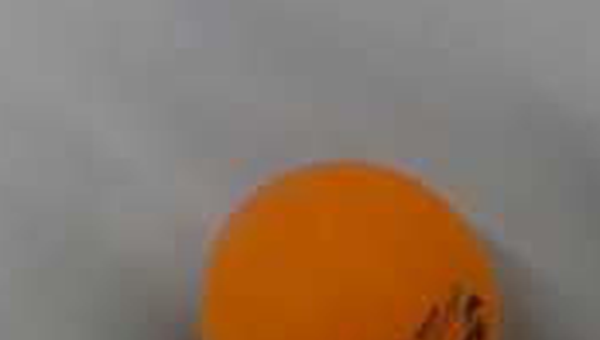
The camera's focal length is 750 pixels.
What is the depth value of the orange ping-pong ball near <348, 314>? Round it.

9cm.

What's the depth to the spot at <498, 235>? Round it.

13cm.

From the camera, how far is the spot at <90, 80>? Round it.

14cm.

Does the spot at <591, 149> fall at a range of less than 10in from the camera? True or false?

True.

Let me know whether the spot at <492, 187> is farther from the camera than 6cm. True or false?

True.

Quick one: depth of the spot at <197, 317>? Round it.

12cm.

